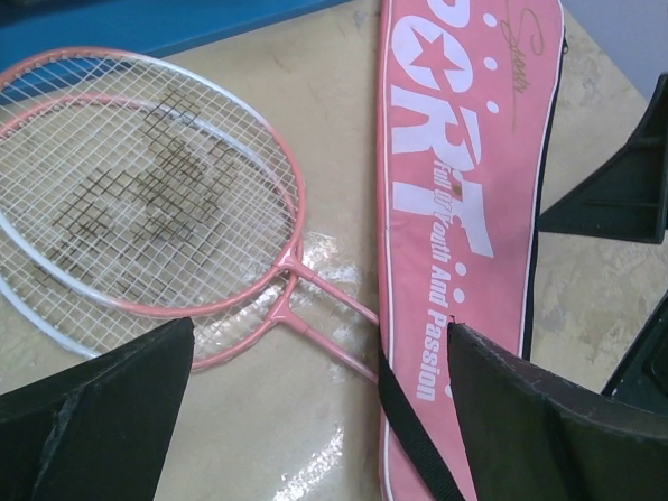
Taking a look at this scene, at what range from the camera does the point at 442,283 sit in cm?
35.0

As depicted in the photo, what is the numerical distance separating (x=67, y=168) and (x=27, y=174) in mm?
25

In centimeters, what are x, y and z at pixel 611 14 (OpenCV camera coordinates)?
(39.1, -33.3, 60.7)

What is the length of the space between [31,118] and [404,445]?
1.169 ft

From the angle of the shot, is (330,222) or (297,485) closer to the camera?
(297,485)

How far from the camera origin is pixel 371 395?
33.8 cm

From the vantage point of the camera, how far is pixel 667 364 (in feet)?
1.418

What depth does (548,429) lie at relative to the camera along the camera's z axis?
0.077 metres

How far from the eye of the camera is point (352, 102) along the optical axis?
434 mm

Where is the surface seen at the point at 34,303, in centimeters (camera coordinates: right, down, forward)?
(-19.7, 3.5, 28.7)

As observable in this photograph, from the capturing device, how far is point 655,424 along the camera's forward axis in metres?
0.063

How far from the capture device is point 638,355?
0.431 metres

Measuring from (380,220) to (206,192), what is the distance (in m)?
0.142

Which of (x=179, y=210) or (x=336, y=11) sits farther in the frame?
(x=336, y=11)

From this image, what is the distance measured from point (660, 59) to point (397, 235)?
20.63 inches

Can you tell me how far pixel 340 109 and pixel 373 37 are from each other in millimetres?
111

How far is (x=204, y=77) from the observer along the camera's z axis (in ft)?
1.289

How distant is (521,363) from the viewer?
4.01 inches

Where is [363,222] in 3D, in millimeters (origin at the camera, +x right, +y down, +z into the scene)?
(27, -25, 391)

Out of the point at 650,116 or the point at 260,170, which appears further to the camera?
the point at 260,170

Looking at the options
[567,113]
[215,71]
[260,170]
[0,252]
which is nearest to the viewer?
[0,252]

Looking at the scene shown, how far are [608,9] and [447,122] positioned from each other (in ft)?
1.253

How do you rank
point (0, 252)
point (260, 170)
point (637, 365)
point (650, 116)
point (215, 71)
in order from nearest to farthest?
point (650, 116) → point (0, 252) → point (260, 170) → point (215, 71) → point (637, 365)
